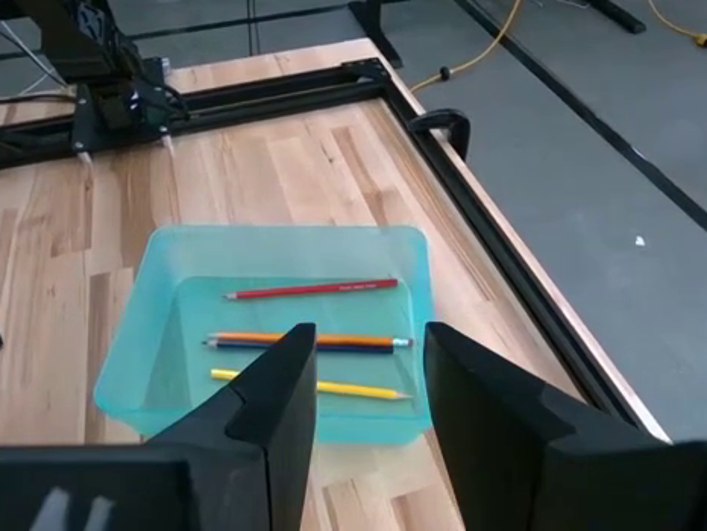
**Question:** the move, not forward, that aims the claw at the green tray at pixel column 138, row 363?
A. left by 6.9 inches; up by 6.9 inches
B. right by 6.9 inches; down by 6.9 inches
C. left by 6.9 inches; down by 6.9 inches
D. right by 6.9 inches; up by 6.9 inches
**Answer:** C

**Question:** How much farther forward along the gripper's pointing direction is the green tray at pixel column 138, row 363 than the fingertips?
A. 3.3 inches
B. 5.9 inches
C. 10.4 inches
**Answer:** C

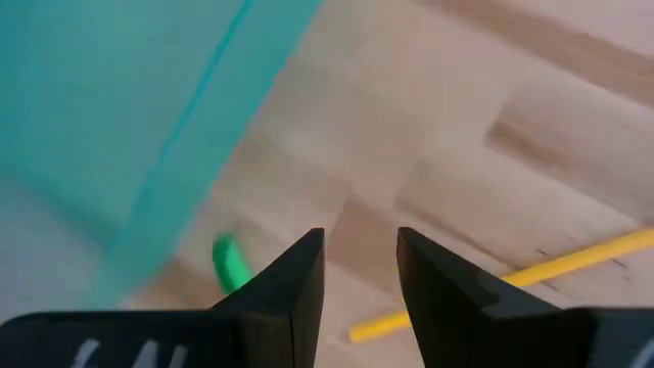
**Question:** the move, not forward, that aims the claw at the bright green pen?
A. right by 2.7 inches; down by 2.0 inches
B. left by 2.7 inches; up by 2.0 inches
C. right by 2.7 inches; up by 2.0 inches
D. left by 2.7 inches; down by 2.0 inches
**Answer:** D

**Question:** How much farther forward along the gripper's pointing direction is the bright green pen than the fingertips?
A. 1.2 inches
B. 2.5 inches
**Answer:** B

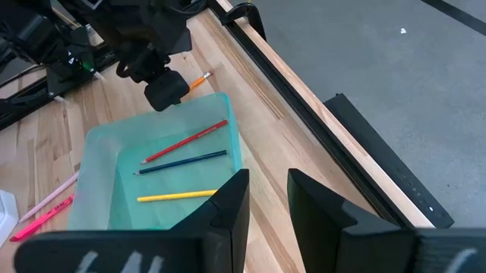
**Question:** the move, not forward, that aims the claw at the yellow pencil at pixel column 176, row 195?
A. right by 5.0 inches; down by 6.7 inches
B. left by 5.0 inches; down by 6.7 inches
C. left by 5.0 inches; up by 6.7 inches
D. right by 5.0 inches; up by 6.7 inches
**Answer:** B

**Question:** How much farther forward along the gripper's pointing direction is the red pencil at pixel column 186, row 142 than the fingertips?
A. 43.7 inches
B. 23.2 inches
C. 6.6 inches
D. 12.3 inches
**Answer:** D

